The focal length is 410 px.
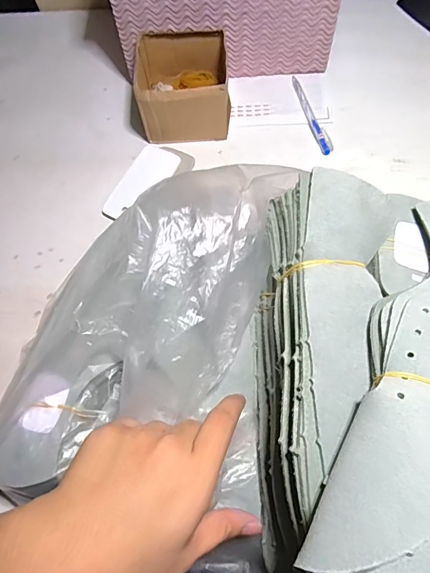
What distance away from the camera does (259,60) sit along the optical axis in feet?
1.742

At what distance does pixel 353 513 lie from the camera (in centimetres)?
20.0

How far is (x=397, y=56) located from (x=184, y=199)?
43.1 centimetres

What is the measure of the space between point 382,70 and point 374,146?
0.464ft

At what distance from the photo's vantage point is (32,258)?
456mm

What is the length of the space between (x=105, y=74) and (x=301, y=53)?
0.876 ft

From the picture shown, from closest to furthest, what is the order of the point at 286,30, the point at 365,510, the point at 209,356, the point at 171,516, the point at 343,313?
1. the point at 365,510
2. the point at 171,516
3. the point at 343,313
4. the point at 209,356
5. the point at 286,30

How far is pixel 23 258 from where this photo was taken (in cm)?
45.9

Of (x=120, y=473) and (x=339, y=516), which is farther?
(x=120, y=473)

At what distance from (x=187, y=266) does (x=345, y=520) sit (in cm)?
17.5

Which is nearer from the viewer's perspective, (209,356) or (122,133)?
(209,356)

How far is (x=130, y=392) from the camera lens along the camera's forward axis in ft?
1.028

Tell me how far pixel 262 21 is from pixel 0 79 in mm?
376

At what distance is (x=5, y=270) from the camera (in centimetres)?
45.3

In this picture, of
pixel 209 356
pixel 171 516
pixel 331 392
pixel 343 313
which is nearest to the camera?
pixel 171 516

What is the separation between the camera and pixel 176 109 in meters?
0.465

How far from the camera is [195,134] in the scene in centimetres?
50.0

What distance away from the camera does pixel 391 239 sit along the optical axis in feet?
1.045

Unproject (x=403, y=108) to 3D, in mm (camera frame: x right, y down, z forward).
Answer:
(242, -229, 527)

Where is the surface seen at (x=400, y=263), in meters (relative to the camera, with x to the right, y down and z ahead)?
(0.139, -0.017, 0.307)

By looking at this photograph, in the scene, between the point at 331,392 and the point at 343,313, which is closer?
the point at 331,392

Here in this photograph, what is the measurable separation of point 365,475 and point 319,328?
9.3 centimetres

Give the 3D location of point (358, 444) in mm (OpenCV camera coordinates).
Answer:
(77, 85, 222)
